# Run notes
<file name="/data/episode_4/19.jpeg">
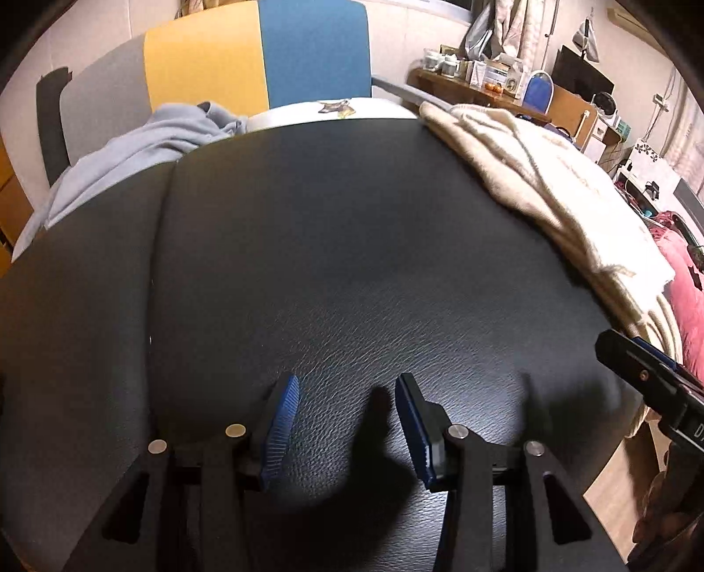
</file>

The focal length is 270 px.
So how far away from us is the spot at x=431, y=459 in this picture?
2.5 in
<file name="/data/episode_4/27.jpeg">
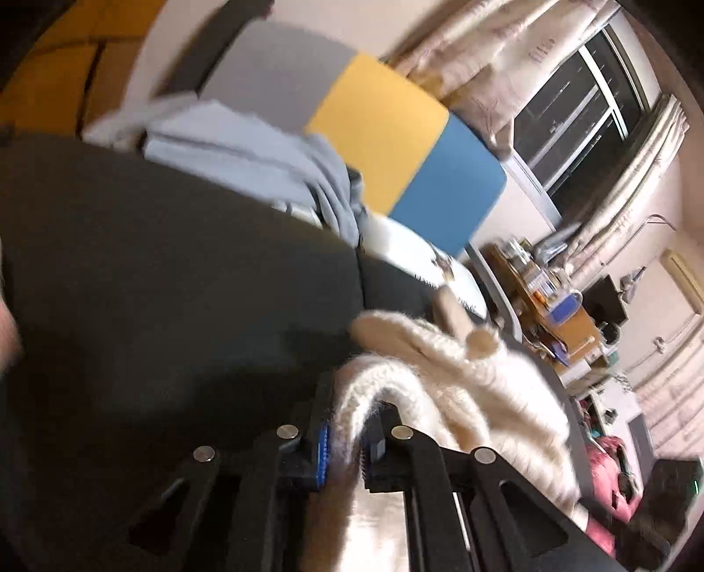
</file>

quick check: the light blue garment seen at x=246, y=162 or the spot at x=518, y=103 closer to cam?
the light blue garment seen at x=246, y=162
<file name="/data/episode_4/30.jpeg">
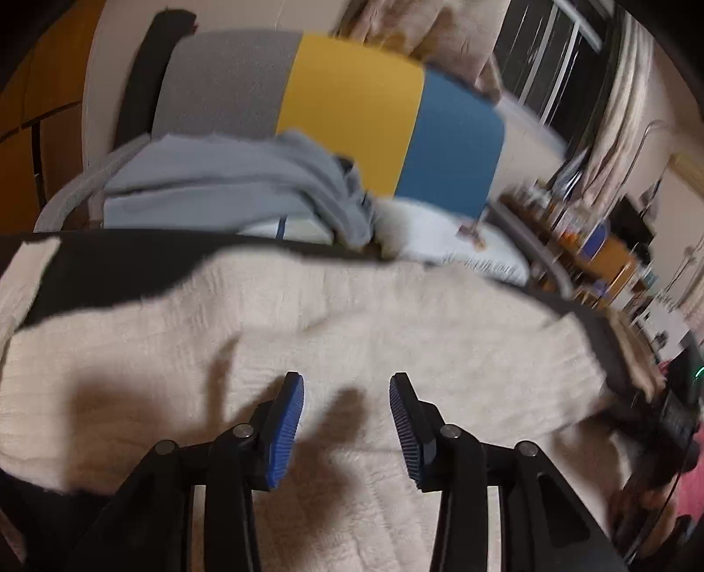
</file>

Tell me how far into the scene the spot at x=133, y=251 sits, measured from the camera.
7.8 in
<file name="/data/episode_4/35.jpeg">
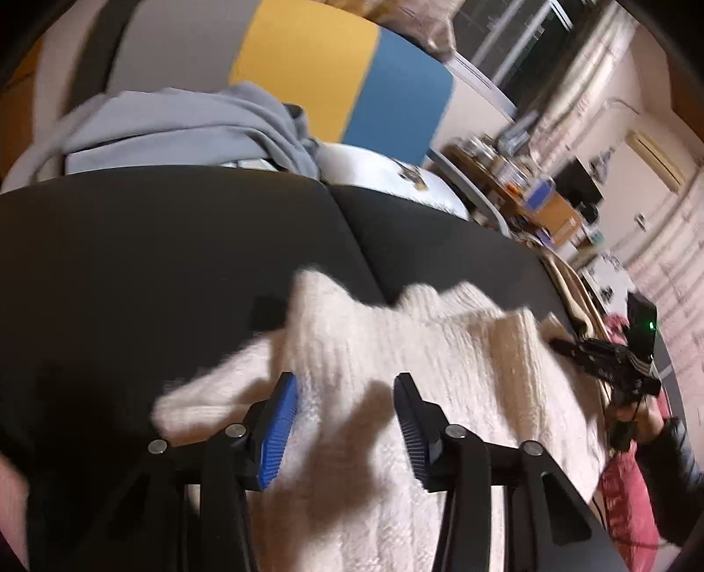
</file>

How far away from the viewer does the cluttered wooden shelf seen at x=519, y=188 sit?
48.1 in
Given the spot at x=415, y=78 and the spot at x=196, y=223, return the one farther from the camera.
the spot at x=415, y=78
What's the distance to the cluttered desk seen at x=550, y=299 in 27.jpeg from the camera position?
49.2 in
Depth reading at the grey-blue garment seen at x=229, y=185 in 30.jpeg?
17.0 in
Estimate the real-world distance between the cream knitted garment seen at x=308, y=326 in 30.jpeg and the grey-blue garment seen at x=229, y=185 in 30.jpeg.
15.2 in
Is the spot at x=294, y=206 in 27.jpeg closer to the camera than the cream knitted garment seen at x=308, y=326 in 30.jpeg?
no
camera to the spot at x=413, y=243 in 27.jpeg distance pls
30.2 in
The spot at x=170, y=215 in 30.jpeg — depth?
14.6 in
